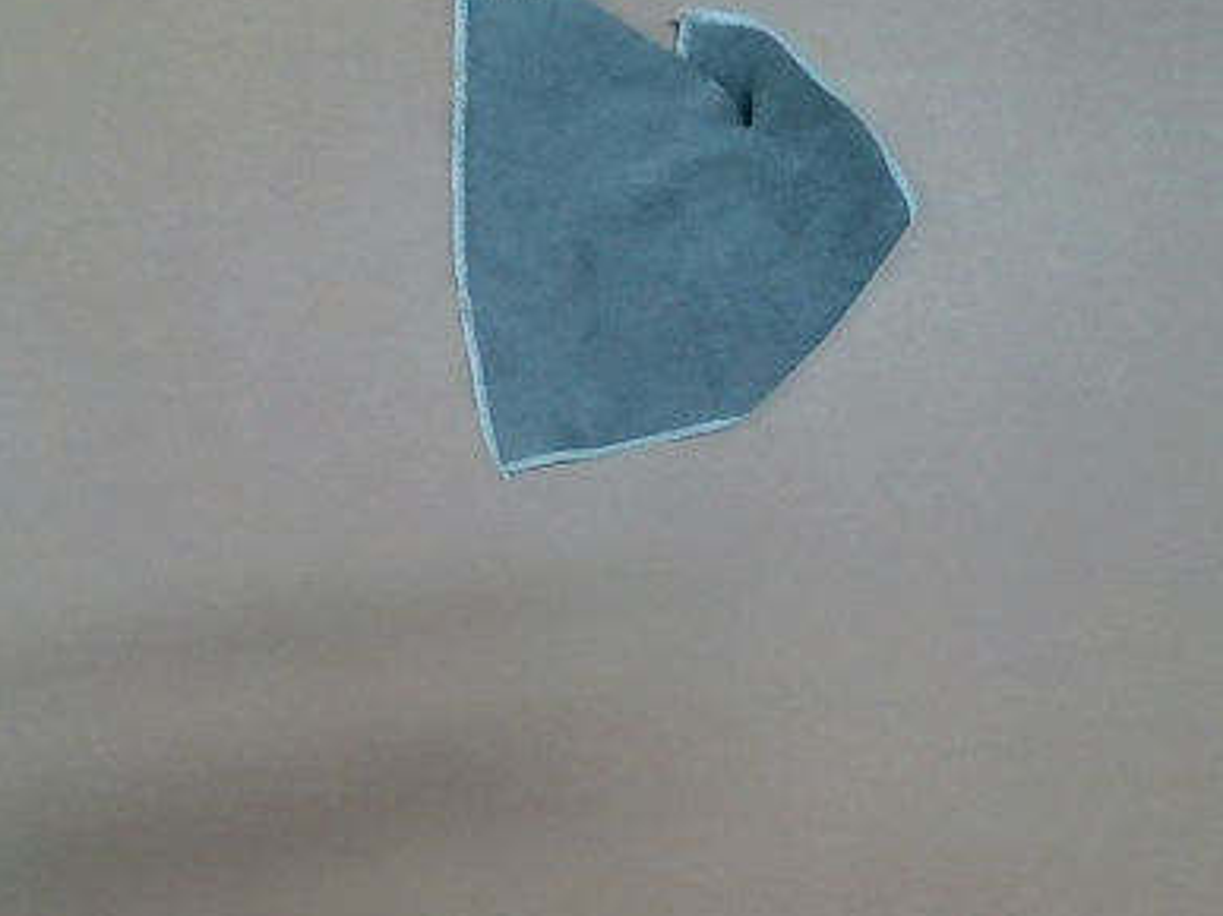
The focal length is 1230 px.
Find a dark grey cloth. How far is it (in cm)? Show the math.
Pixel: (677, 219)
Opposite edges: (456, 225), (905, 225)
Span in the image = 905 − 456 = 449 px
Physical span ≈ 22.2 cm
Depth = focal length × physical span ÷ span in the image = 1230 × 22.2 ÷ 449 = 60.8 cm
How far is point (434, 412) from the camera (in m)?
0.619
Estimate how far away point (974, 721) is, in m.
0.644
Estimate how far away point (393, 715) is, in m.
0.643
